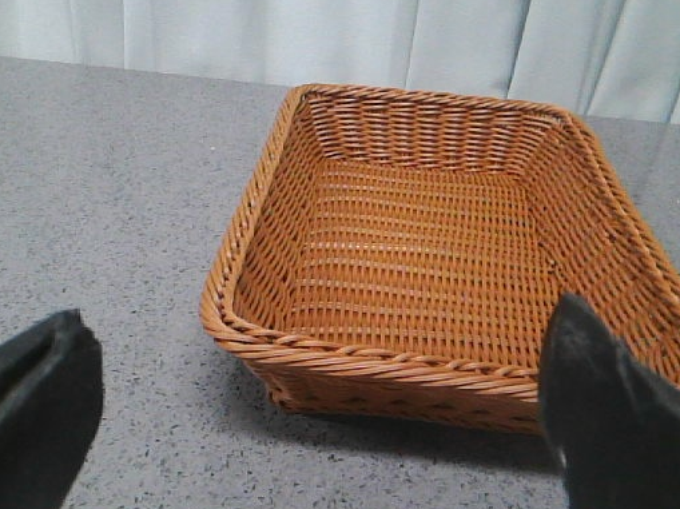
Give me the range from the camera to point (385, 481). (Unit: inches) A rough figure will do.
12 in, roughly.
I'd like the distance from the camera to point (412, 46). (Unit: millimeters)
Roughly 702 mm.
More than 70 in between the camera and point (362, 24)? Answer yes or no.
No
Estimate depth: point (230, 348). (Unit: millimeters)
It's 279 mm away.
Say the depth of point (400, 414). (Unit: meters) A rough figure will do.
It's about 0.33 m away.
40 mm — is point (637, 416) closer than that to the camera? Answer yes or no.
No
